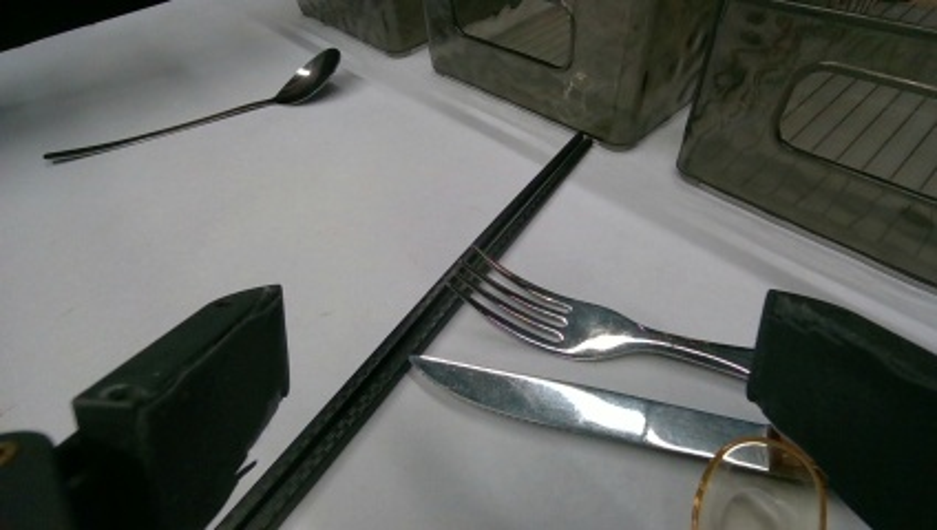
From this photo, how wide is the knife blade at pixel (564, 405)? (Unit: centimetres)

1.3

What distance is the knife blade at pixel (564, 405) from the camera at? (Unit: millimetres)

146

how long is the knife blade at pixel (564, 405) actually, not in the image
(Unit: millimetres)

90

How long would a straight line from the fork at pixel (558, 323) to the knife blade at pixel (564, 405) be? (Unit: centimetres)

3.1

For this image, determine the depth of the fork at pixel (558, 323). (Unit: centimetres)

16.8

